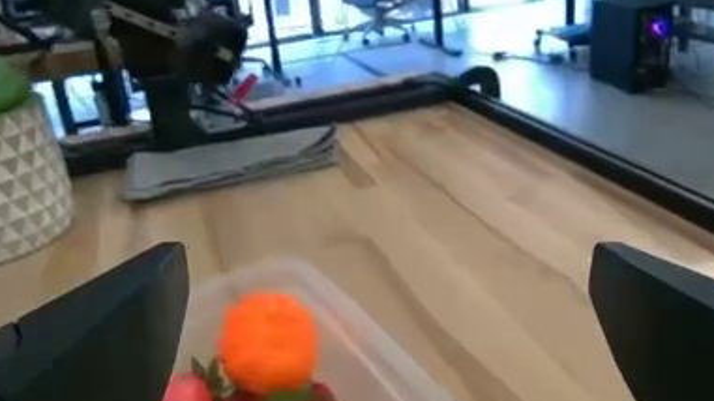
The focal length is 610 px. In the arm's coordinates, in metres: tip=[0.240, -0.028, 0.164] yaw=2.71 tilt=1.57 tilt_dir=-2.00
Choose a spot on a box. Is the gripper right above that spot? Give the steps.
Box: pixel (409, 383)
Where the gripper would land: below the picture
Gap right in the picture ≈ 0.003 m
Gap up in the picture ≈ 0.179 m
Picture right, in the arm's axes = (cos(yaw), sin(yaw)) = (cos(2.71), sin(2.71)) = (-0.908, 0.418)
Picture up, in the arm's axes = (-sin(yaw), cos(yaw)) = (-0.418, -0.908)
Move = gap right * picture right + gap up * picture up = 0.003 * (-0.908, 0.418) + 0.179 * (-0.418, -0.908) = (-0.078, -0.161) m
Goal = tip + move = (0.240, -0.028) + (-0.078, -0.161) = (0.162, -0.189) m
Length of the move = sqrt((-0.078)^2 + (-0.161)^2) = 0.179 m
Lined up (within 0.02 m)? 0.179 >= 0.02, so no
